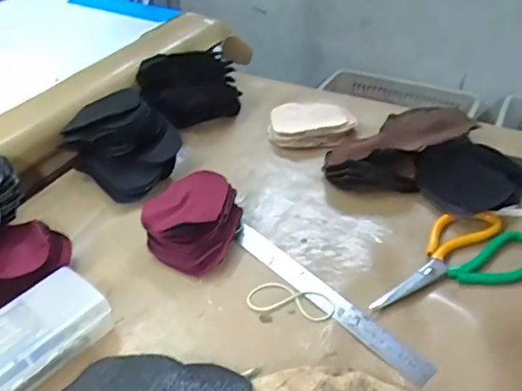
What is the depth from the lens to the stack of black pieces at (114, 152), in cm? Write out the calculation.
Edges: (83, 108), (161, 180)
Actual size across the line of sight ≈ 13.8 cm
Apparent size = √((161 - 83)² + (180 - 108)²) = 106 px
Focal length ≈ 510 px
Distance = focal length · actual size / apparent size = 510 · 13.8 / 106 = 66.4 cm
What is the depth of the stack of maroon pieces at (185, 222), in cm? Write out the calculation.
Edges: (196, 171), (196, 275)
Actual size across the line of sight ≈ 11.9 cm
Apparent size = 275 - 171 = 104 px
Distance = focal length · actual size / apparent size = 510 · 11.9 / 104 = 58.4 cm
